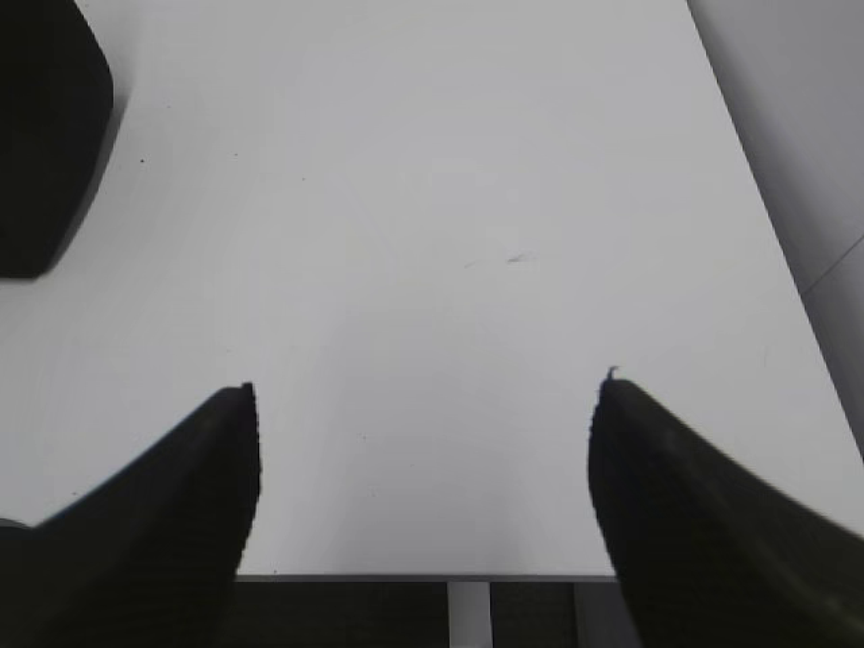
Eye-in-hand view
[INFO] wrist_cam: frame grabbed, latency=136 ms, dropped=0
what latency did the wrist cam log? The wrist cam logged a latency of 136 ms.
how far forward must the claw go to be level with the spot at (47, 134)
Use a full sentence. Along the tool axis, the spot at (47, 134) sits beyond the tool tip by 26.8 cm.
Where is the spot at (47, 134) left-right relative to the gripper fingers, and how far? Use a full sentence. I need to move sideways to line up with the spot at (47, 134), and the move is 19.8 cm to the left.
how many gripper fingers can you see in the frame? two
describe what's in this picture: A mostly bare white tabletop with a few small dark marks, seen between two dark gripper fingers, with part of a black object at the upper left edge.
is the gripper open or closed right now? The gripper is open, with a wide gap between its fingers.
